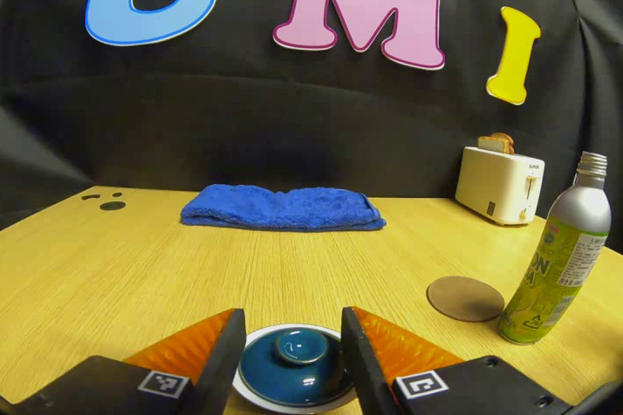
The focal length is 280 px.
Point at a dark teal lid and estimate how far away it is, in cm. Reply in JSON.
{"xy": [295, 368], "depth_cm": 10.5}
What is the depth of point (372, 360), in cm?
8.4
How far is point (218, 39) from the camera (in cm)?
46.8
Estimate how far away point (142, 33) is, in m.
0.420
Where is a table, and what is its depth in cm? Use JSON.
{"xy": [104, 275], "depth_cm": 24.8}
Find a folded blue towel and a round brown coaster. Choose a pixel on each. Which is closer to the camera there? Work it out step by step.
Folded blue towel: at (283, 207), depth ≈ 50.1 cm
Round brown coaster: at (465, 298), depth ≈ 23.7 cm
Compare the depths: 23.7 < 50.1
Answer: round brown coaster
